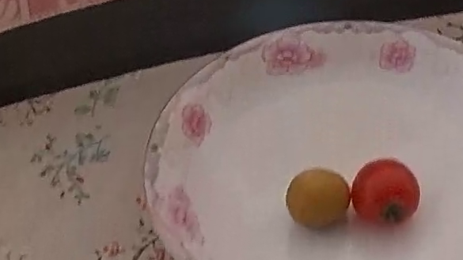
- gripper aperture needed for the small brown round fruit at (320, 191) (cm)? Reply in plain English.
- I'd put it at 2.6 cm.
